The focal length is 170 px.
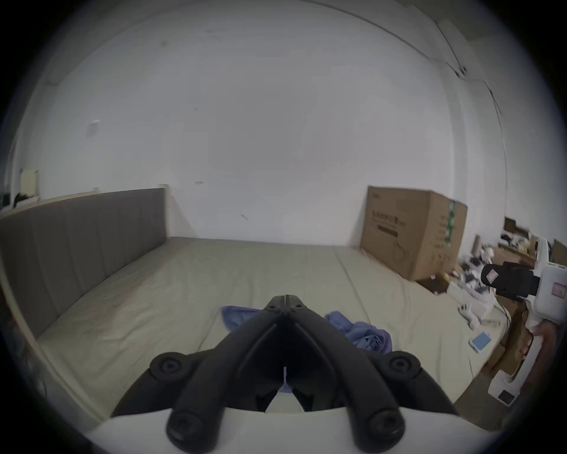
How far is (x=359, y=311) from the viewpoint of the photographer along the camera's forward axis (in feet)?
1.663

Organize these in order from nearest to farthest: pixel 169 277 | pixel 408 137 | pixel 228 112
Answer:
pixel 169 277
pixel 228 112
pixel 408 137

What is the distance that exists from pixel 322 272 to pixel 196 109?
4.456 ft

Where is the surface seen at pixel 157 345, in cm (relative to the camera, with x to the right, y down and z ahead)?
(-31.3, 29.1, 26.9)

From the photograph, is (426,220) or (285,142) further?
(285,142)

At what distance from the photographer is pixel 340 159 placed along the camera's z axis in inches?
44.73

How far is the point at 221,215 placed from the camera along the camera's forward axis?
1122mm

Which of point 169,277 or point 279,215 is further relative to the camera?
point 279,215

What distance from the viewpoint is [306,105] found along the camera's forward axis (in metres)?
1.007

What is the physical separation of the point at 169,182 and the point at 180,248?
51.3 cm

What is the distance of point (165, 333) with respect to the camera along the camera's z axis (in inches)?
12.43

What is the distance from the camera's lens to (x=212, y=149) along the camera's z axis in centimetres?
100.8

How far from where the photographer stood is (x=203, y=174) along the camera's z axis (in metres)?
1.041

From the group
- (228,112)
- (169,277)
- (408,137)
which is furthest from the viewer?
(408,137)

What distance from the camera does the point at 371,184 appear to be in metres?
1.206

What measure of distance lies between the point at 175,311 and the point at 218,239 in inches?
30.09

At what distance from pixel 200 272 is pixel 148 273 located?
9.62 inches

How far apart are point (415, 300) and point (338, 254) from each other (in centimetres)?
58.1

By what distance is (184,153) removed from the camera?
98.4cm

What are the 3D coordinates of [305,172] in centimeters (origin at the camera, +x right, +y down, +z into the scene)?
(15.2, -38.9, 113.0)

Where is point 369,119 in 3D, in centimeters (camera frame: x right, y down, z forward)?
(70.2, -88.2, 107.4)

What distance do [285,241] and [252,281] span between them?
59.4 cm

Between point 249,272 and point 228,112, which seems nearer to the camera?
point 249,272
